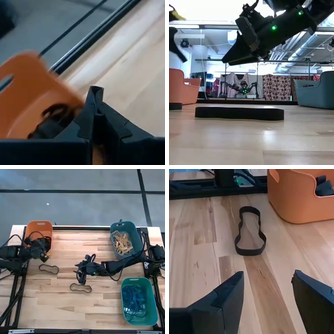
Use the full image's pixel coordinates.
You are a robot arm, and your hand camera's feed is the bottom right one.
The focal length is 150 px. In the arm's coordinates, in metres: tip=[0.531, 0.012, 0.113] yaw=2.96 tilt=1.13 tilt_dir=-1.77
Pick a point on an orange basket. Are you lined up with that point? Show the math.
Orange basket: at (315, 206)
Spot straight below the gripper: (260, 328)
Error right in the picture ~ 0.112 m
Error up in the picture ~ 0.217 m
Picture right, in the arm's axes = (cos(yaw), sin(yaw)) = (cos(2.96), sin(2.96)) = (-0.984, 0.181)
Picture up, in the arm's axes = (-sin(yaw), cos(yaw)) = (-0.181, -0.984)
Move = error right * picture right + error up * picture up = 0.112 * (-0.984, 0.181) + 0.217 * (-0.181, -0.984) = (-0.149, -0.193) m
Goal = tip + move = (0.531, 0.012) + (-0.149, -0.193) = (0.382, -0.181) m
Distance to move = sqrt((-0.149)**2 + (-0.193)**2) = 0.244 m
Lined up (within 0.02 m)? 0.244 >= 0.02, so no
